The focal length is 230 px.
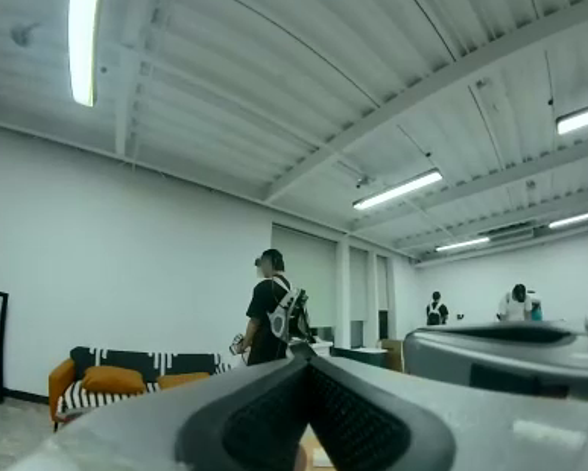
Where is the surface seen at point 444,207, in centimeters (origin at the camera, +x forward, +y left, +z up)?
(327.2, -239.6, 46.5)

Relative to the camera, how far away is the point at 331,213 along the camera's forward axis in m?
3.754

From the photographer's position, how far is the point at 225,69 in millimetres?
1462

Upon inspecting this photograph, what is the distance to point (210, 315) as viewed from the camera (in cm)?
247.6

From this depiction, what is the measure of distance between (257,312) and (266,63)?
6.055 feet

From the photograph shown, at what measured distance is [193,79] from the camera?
147.0cm

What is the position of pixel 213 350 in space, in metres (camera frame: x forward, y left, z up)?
(2.375, 0.920, -1.296)

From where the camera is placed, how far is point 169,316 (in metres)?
2.211

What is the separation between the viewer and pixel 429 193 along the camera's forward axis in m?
2.953

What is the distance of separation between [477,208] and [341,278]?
265.7 cm

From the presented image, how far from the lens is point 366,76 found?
58.01 inches

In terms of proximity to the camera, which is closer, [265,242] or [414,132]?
[414,132]

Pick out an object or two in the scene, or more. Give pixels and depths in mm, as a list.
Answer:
- orange sofa (114,383): 1330 mm

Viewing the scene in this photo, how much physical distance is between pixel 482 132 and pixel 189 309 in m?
3.574

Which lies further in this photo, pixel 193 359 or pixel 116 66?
pixel 193 359

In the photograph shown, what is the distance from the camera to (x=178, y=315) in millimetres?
2271

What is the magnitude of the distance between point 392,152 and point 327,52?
129.2 centimetres

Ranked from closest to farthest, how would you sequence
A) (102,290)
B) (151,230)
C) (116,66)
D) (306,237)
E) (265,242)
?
(116,66), (102,290), (151,230), (265,242), (306,237)
